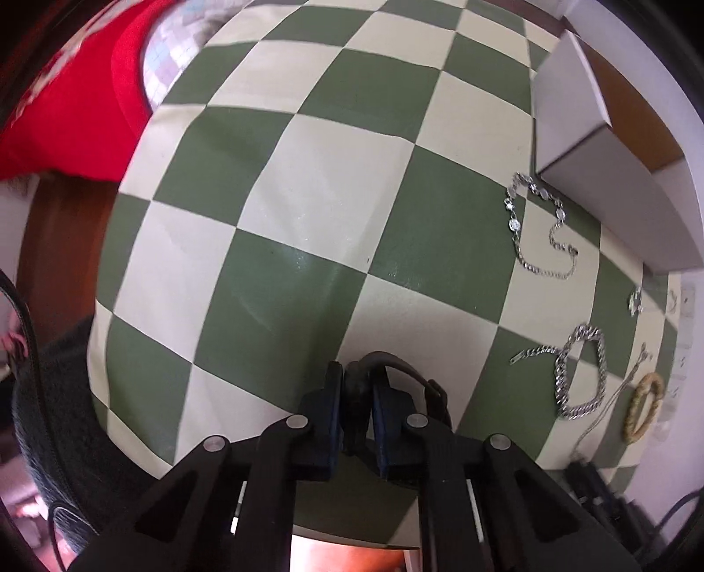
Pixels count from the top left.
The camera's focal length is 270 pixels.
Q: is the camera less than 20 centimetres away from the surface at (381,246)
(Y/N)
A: Y.
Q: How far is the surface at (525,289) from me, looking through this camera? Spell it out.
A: Thirteen centimetres.
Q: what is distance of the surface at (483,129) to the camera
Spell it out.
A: Thirteen centimetres.
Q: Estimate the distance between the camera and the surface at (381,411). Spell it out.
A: Eight centimetres.
